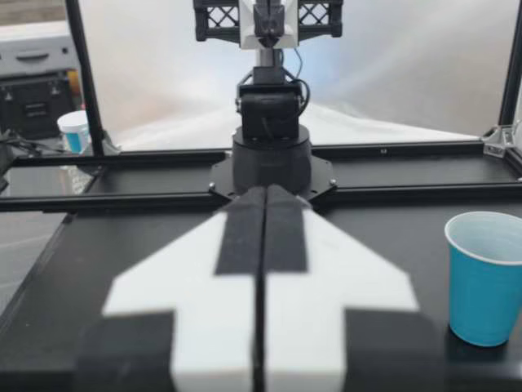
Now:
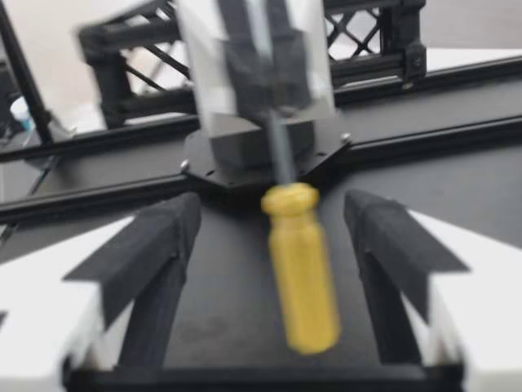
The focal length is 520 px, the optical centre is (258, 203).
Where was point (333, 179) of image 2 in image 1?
[320, 211]
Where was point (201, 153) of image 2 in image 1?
[224, 179]
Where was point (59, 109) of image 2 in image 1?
[112, 129]
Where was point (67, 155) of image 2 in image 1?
[112, 167]
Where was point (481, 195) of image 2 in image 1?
[424, 235]
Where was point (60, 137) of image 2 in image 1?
[110, 152]
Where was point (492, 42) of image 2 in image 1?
[453, 126]
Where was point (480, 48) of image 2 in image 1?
[444, 130]
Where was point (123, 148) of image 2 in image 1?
[159, 167]
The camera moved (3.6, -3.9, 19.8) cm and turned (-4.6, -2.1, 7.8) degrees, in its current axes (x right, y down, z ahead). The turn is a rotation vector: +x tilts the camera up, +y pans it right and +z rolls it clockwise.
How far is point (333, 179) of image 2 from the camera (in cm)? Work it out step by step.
Match in image 1: (320, 211)
Lens distortion: small
Without the rotation = (320, 211) rotated by (4.6, 2.1, -7.8) degrees = (337, 159)
Parallax in y = 159 - 179 = -20 px
Pixels from centre = 159 - 203 = -44 px
Depth = (focal length × move down - pixels from centre × move ahead) / parallax = (520 × (-3.9) - (-44) × 19.8) / (-20) = (-2028 - (-871.2)) / (-20) = -1156.8 / (-20) = 57.8 cm
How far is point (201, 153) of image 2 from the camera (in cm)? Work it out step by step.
Match in image 1: (224, 179)
Lens distortion: small
Without the rotation = (224, 179) rotated by (4.6, 2.1, -7.8) degrees = (237, 141)
Parallax in x = 237 - 201 = 36 px
Pixels from centre = 237 - 258 = -21 px
Depth = (focal length × move right - pixels from centre × move ahead) / parallax = (520 × 3.6 - (-21) × 19.8) / 36 = (1872 - (-415.8)) / 36 = 2287.8 / 36 = 63.6 cm
